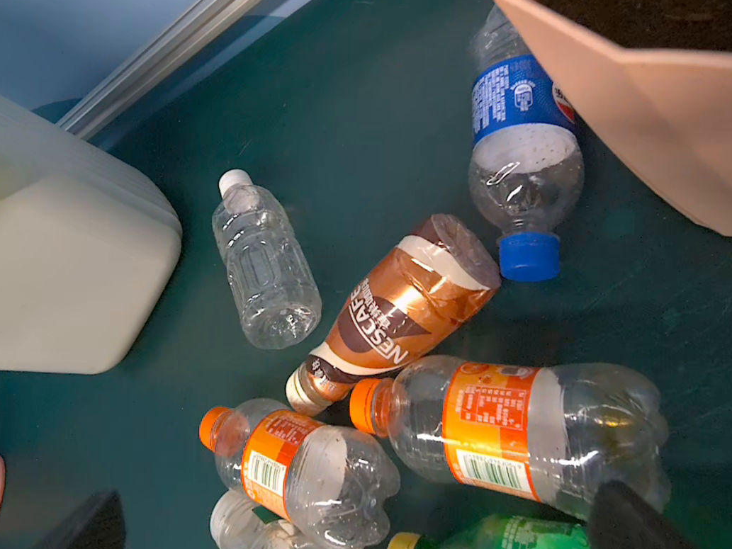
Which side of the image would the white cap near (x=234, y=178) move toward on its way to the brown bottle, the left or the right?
right

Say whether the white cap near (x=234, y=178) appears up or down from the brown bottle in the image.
up

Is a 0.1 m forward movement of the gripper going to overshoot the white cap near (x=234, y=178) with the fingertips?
no

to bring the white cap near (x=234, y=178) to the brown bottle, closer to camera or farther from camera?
closer

